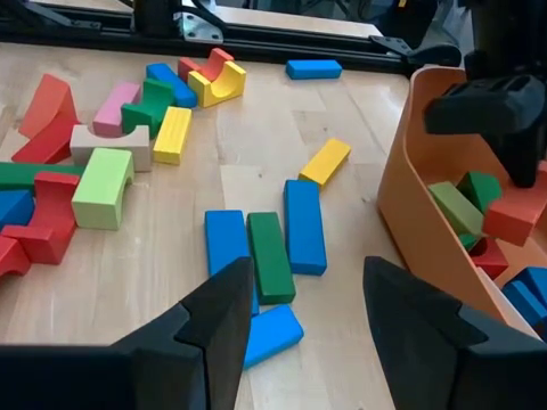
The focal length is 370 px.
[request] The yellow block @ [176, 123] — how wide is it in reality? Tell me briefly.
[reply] About 25 millimetres, judging by the image.
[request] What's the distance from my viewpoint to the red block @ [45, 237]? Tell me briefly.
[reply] Estimated at 227 millimetres.
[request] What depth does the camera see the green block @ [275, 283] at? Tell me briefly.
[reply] Somewhere near 252 millimetres.
